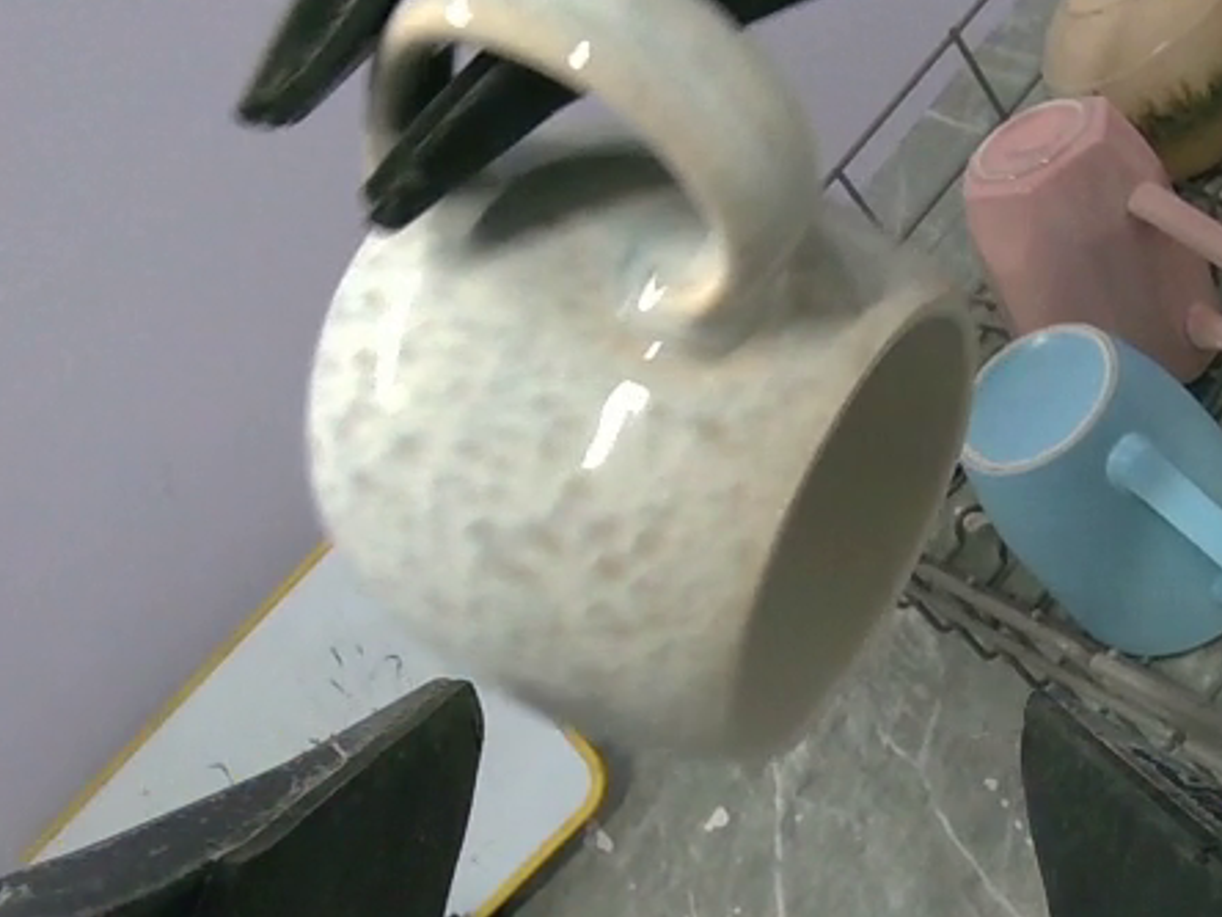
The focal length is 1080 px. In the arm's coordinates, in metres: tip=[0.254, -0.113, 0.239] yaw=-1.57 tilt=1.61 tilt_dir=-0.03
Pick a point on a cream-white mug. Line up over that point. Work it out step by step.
Cream-white mug: at (626, 494)
Where the gripper would land: (768, 718)
Offset right in the picture ~ 0.003 m
Offset up in the picture ~ 0.014 m
Picture right, in the arm's axes = (cos(yaw), sin(yaw)) = (cos(-1.57), sin(-1.57)) = (0.001, -1.000)
Picture up, in the arm's axes = (-sin(yaw), cos(yaw)) = (1.000, 0.001)
Move = offset right * picture right + offset up * picture up = 0.003 * (0.001, -1.000) + 0.014 * (1.000, 0.001) = (0.014, -0.003) m
Goal = tip + move = (0.254, -0.113) + (0.014, -0.003) = (0.268, -0.116) m
Length of the move = sqrt(0.014**2 + (-0.003)**2) = 0.014 m
Lined up to begin with (within 0.02 m)? 0.014 < 0.02, so yes
